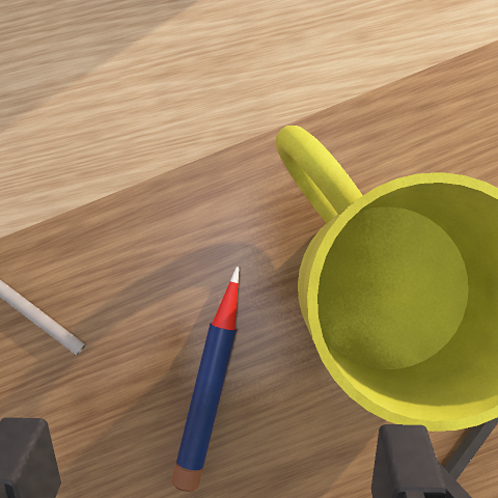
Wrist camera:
Figure out the distance from the fingertips to the mug at x=425, y=292. Answer in centimeters.
15.9 cm

Along the approach axis only, how far from the fingertips to the marker at x=206, y=392, in centimeters?
10.5 cm

If the gripper were to line up with the marker at x=206, y=392, would it shift left or right?
left

What is the lateral distance, with direction, from the gripper tips to the surface at x=177, y=232, in centimeters?
3.2 cm to the left

What distance lies between the surface at x=215, y=316 and the tips of the gripper, in centimeters?
13.5 cm

Estimate the distance from the camera to the surface at x=177, y=232. Answer in centimeters.
24.4 cm

